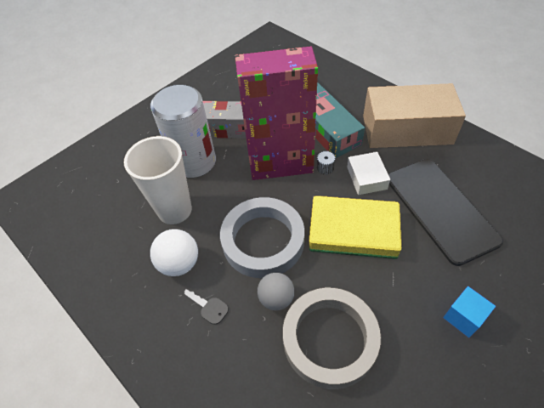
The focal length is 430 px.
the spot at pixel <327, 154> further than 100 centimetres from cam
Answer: No
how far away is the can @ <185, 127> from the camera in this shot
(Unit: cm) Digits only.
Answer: 54.3
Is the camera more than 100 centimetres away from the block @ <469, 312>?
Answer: No
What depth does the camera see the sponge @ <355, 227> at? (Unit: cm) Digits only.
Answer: 53.4
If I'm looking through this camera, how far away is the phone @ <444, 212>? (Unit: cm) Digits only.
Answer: 56.0
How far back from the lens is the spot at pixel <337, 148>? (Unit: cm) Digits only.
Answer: 61.9
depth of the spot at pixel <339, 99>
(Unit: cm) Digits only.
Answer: 71.1
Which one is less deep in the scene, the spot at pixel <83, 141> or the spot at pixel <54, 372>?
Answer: spot at pixel <83, 141>
